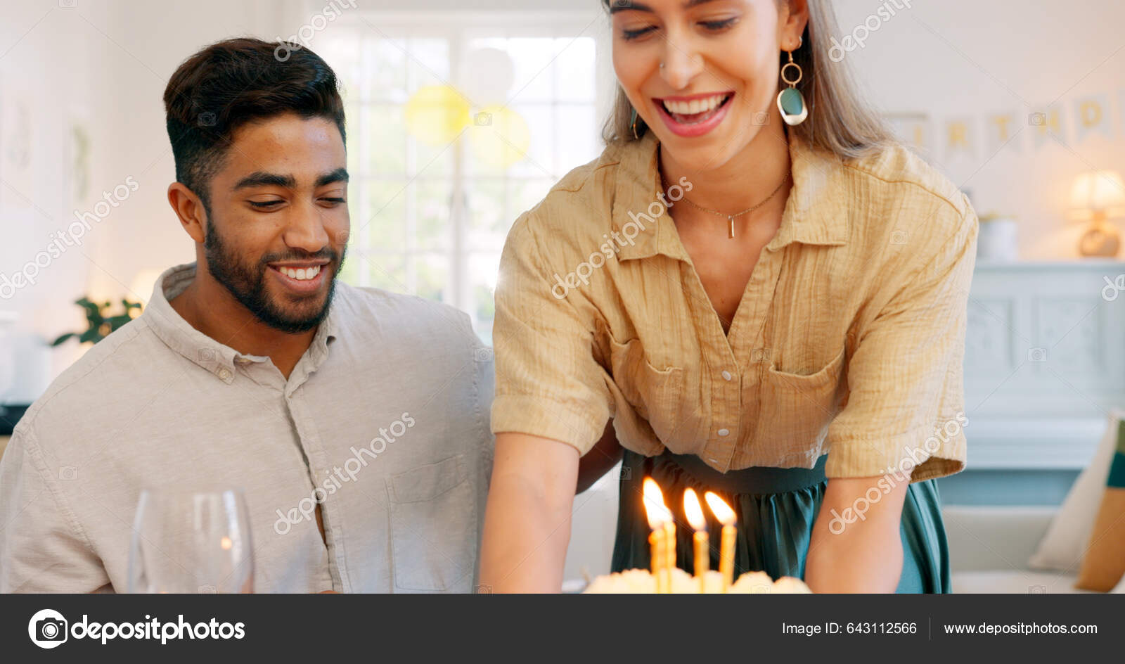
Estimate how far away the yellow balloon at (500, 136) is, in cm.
391.5
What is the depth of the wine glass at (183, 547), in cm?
63.3
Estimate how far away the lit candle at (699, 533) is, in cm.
71.5
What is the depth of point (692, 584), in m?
0.687
